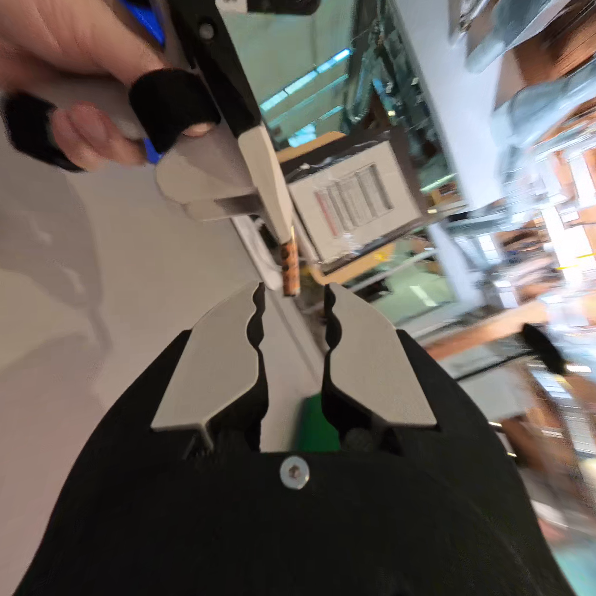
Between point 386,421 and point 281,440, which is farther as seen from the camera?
point 281,440

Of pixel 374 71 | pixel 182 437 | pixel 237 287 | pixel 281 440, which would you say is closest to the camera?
pixel 182 437

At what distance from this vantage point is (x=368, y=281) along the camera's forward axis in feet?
13.778

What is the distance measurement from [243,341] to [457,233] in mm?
3868

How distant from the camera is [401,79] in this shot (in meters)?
3.207

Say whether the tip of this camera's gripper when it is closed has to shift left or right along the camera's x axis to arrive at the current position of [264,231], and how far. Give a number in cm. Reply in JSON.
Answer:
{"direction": "left", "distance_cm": 11.4}

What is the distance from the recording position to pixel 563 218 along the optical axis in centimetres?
243.0

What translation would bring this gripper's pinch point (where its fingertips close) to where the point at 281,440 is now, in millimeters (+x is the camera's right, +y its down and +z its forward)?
(-23, 217, 224)

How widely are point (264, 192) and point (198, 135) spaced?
0.039m

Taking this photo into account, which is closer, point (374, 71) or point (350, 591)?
point (350, 591)

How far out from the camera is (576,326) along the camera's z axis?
257.3 centimetres

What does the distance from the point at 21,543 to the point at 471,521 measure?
0.191 m

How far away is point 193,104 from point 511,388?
6651 mm

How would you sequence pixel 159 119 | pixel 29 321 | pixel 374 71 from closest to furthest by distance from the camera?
pixel 159 119, pixel 29 321, pixel 374 71

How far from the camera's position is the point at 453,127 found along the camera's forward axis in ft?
8.128

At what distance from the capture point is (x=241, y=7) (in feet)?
0.505

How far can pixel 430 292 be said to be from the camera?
4.740m

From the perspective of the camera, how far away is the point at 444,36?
233.1 centimetres

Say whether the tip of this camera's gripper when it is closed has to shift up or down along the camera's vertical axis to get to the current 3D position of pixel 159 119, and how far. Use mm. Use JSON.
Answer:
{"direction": "up", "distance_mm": 72}

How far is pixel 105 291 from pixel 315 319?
4448 mm

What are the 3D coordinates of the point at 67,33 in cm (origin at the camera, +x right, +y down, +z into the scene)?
(-9.3, -10.6, 10.0)

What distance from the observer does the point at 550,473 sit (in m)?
4.674

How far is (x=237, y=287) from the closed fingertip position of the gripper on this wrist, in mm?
341

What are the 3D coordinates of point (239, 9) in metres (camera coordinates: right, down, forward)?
(-0.036, -0.179, 0.155)

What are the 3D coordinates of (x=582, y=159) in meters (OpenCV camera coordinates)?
(2.374, -1.159, 2.087)

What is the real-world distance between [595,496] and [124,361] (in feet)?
19.731

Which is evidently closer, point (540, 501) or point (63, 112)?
point (63, 112)
